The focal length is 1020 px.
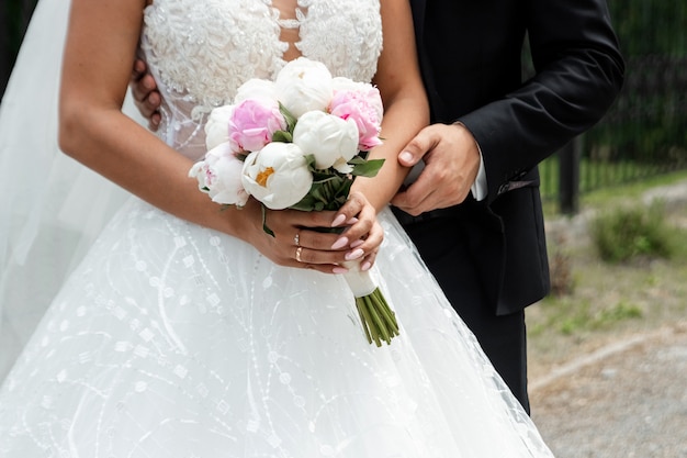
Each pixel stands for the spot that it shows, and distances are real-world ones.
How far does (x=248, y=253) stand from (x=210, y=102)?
35cm

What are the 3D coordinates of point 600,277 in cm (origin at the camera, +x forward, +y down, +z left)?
(666, 32, -168)

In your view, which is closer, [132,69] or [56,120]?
[132,69]

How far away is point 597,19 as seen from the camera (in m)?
2.45

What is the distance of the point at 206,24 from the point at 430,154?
22.0 inches

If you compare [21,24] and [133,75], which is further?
[21,24]

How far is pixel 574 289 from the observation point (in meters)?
6.38

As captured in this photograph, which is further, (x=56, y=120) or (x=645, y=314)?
(x=645, y=314)

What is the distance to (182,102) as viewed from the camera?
2.26 meters

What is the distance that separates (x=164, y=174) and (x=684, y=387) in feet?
11.8

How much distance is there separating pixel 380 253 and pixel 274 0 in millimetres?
608

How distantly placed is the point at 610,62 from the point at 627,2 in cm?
757

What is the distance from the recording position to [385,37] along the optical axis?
2395mm

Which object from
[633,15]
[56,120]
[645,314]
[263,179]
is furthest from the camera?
[633,15]

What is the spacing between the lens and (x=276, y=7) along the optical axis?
2.25 m

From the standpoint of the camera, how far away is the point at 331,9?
89.5 inches

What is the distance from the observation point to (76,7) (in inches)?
83.5

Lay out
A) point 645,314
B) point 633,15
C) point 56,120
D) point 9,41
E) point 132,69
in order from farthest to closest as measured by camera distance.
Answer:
point 633,15 → point 645,314 → point 9,41 → point 56,120 → point 132,69

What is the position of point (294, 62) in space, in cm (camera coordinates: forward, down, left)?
(193, -32, 9)

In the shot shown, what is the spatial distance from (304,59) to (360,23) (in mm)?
395

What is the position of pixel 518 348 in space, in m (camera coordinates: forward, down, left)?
(2.67, 0.31, -0.46)

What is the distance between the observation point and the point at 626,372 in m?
5.15

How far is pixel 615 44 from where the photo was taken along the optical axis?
248 cm
